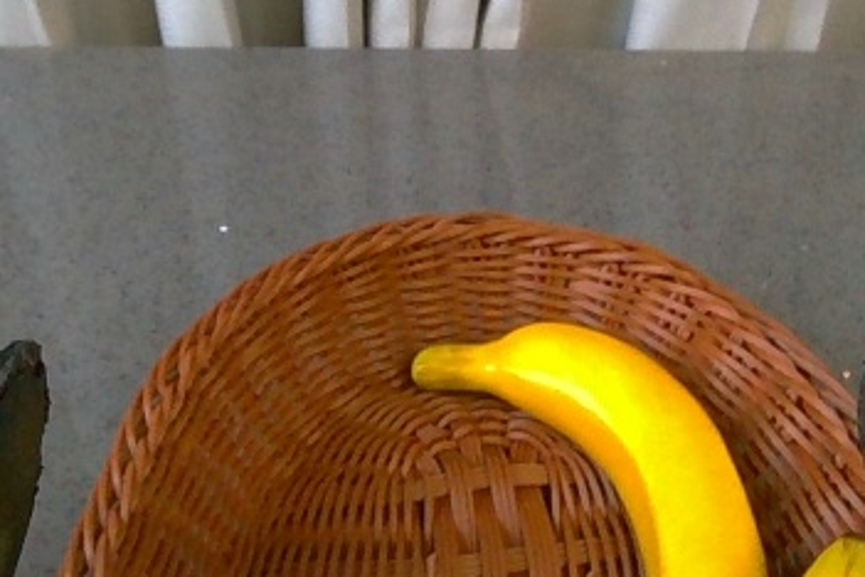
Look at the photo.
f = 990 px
The approach depth from the fingertips to the wicker basket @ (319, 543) is about 15 centimetres.
The lateral correction needed for the wicker basket is to the left.
